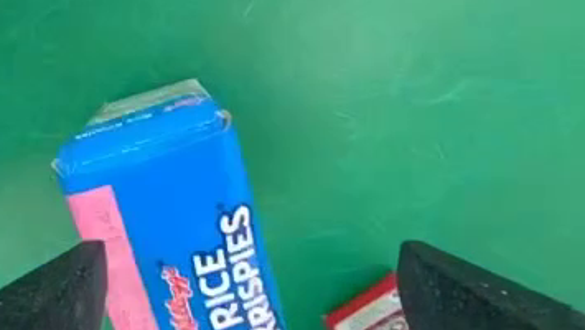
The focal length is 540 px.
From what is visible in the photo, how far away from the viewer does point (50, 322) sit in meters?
0.07

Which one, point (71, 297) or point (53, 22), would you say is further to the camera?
point (53, 22)

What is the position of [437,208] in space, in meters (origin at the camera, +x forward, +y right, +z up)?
(0.277, 0.069, -0.022)

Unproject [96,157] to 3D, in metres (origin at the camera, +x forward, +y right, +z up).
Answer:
(0.109, -0.042, 0.002)

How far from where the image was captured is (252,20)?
0.767 feet

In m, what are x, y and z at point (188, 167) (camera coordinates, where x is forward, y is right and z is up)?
(0.111, -0.022, -0.001)

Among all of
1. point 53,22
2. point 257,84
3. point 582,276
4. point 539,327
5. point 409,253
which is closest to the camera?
point 539,327

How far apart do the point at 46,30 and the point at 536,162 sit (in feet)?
0.79

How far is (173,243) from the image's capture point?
4.46 inches

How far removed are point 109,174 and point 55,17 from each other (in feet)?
0.45

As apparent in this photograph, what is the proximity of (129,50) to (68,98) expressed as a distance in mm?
34

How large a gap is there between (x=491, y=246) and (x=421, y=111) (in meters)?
0.08

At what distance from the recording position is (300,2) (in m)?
0.24

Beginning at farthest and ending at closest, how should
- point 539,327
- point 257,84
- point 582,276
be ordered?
1. point 582,276
2. point 257,84
3. point 539,327

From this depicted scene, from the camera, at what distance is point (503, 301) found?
8.3 cm

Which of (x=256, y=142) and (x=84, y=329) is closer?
(x=84, y=329)

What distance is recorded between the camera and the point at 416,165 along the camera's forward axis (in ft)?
0.88

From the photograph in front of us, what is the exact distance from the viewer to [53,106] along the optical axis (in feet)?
0.72

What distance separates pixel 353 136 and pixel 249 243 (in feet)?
0.48

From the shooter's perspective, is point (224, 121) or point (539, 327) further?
point (224, 121)

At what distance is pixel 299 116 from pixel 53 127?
0.11 meters

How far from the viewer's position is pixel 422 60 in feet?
0.84

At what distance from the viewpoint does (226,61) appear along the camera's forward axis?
0.769 feet
